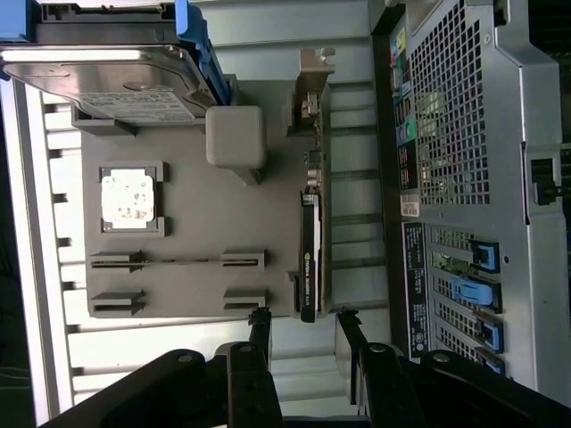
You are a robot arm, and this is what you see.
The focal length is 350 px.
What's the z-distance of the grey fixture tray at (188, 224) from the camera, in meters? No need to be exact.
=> Its depth is about 0.31 m.
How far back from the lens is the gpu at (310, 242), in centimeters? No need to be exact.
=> The camera is 24 cm from the gpu at (310, 242).
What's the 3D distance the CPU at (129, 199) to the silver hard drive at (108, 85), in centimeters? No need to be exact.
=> About 12 cm.
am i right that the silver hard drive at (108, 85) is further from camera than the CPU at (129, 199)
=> Nope.
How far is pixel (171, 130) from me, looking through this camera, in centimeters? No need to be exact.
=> The depth is 31 cm.
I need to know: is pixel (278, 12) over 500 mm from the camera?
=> Nope.
